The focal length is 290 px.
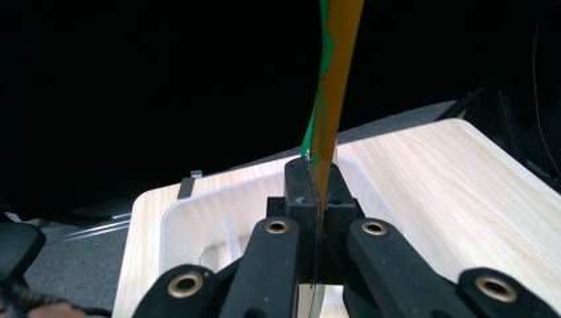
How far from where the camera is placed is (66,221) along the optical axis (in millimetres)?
1206

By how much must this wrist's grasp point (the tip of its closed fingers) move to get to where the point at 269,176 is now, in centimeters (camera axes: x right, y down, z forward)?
(-2.2, 1.6, 24.2)

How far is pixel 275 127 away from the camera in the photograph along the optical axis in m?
1.107

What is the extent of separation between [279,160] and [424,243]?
0.838 feet

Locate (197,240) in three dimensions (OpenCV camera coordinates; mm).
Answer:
(-107, 106, 373)

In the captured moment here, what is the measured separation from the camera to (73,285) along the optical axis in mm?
1057

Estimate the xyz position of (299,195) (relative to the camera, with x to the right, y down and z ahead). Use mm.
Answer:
(5, 10, 81)

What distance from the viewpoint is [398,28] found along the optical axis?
100.0 cm

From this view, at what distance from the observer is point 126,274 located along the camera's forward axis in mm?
376

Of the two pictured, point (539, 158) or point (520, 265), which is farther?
point (539, 158)

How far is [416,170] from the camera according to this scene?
457 mm

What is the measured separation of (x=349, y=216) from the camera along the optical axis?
0.251 ft

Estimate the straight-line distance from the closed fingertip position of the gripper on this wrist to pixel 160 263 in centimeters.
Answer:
23.5

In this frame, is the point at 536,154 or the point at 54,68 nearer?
the point at 54,68

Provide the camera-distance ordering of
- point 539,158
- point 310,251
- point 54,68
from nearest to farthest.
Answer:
point 310,251, point 54,68, point 539,158

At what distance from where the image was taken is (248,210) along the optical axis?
1.231ft

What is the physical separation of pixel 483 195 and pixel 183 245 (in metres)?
0.417

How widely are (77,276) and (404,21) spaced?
1515mm

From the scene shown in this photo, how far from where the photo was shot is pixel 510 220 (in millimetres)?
376

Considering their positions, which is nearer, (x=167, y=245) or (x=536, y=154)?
(x=167, y=245)

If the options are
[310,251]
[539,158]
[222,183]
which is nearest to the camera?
[310,251]

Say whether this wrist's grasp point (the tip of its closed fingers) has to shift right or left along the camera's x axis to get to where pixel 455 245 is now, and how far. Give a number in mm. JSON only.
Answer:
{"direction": "right", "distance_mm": 212}

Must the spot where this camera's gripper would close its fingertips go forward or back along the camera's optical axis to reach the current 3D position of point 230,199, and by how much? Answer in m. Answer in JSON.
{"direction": "forward", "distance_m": 0.244}

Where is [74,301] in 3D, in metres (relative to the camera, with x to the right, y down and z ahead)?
(-0.726, 0.503, 1.008)

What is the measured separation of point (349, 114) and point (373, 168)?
762 millimetres

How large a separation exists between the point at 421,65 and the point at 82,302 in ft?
5.001
